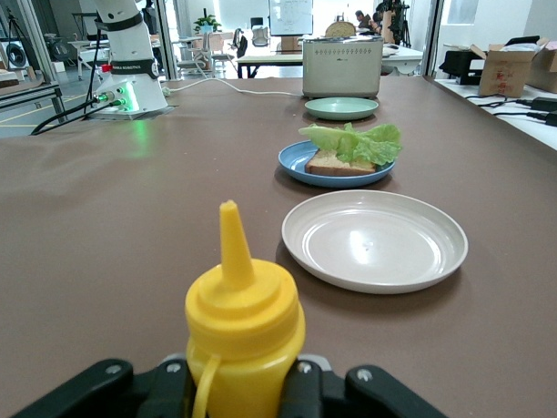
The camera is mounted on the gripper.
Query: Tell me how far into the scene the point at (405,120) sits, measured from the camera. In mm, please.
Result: I'd say 908 mm.
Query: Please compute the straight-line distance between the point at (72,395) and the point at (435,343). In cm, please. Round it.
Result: It's about 27 cm.
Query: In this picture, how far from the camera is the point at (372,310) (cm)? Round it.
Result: Close to 32 cm.
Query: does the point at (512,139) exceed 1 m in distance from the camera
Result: no
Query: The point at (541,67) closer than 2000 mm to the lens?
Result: yes
